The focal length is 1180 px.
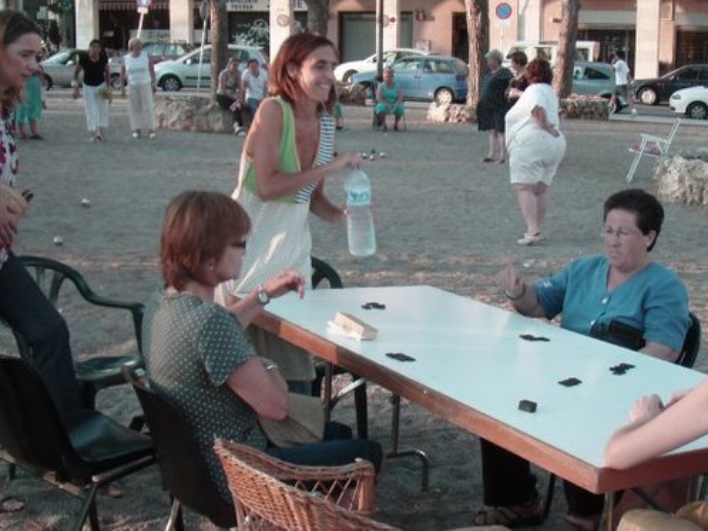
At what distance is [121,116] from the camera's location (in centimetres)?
2263

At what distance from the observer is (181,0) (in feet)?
150

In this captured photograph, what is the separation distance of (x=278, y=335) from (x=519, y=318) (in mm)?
838

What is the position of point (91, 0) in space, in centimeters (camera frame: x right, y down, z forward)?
(-1027, -1040, 4674)

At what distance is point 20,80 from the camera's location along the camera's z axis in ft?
12.3

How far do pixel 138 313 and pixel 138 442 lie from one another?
1.09 m

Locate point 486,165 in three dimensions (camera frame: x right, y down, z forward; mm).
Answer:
(1748, -1316, 15504)

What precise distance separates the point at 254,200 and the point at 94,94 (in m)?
13.3

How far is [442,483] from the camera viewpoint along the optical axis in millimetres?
4482

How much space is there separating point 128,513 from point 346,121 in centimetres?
1932

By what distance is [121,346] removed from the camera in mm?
6313

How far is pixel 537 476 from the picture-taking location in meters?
4.61

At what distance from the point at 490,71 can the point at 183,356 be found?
1393 cm

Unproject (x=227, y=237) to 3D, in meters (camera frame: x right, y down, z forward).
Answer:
(-0.33, -0.07, 3.08)

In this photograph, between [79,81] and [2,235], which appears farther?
[79,81]

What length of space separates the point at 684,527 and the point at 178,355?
1.29 m

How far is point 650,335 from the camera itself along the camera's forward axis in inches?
151

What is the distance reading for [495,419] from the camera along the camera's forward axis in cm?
282

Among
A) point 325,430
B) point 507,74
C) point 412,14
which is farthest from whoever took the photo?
point 412,14

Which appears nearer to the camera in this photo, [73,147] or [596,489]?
[596,489]

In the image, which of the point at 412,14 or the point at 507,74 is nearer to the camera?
the point at 507,74

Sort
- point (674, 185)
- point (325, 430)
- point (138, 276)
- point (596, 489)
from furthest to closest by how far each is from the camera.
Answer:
point (674, 185)
point (138, 276)
point (325, 430)
point (596, 489)

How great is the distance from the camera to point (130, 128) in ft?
64.5
